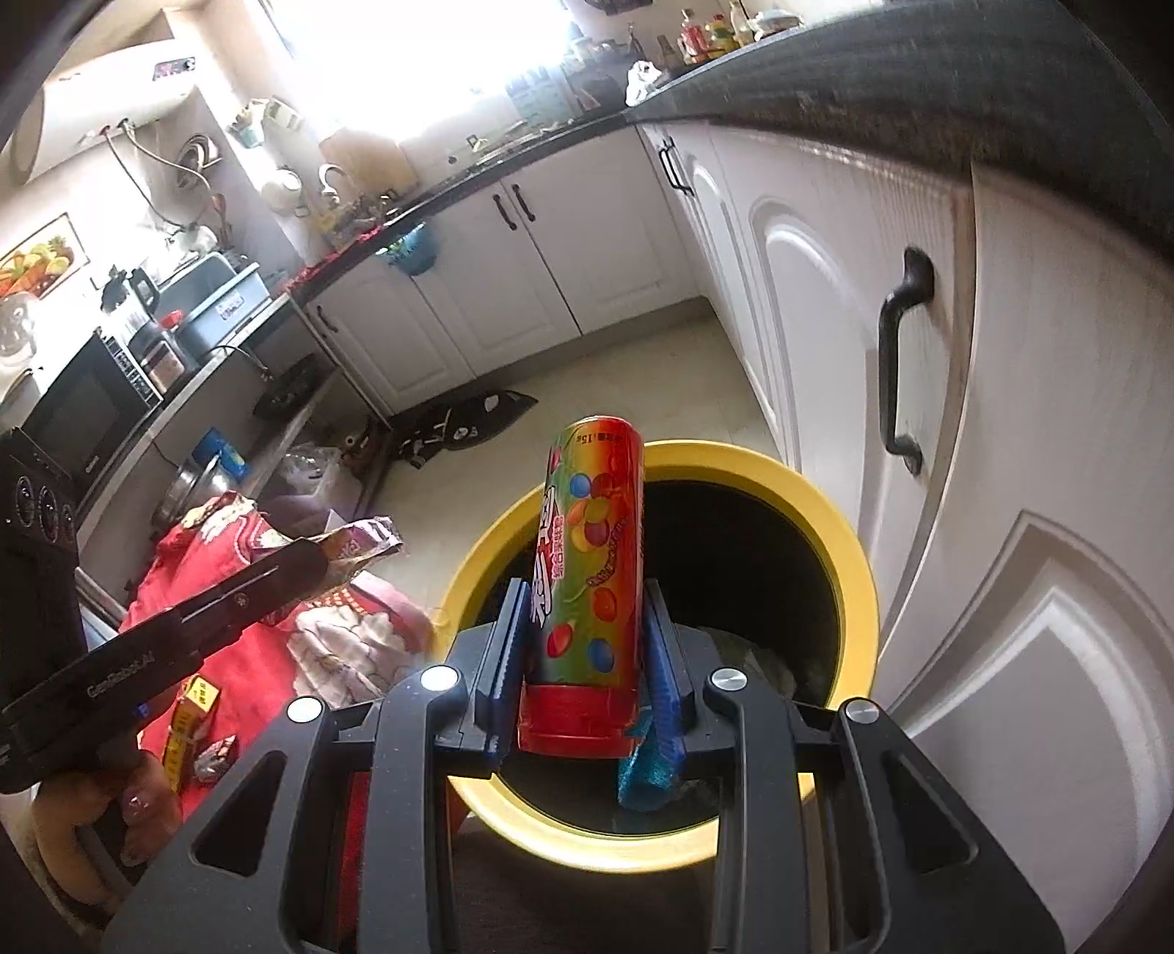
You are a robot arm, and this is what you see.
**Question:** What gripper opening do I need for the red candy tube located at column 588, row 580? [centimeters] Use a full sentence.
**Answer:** The real width of the red candy tube located at column 588, row 580 is roughly 3 cm.

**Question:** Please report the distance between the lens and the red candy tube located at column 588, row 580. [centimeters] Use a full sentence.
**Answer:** The red candy tube located at column 588, row 580 lies at roughly 10 cm from the camera.

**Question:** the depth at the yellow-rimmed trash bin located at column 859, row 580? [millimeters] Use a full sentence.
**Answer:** The yellow-rimmed trash bin located at column 859, row 580 lies at roughly 191 mm from the camera.

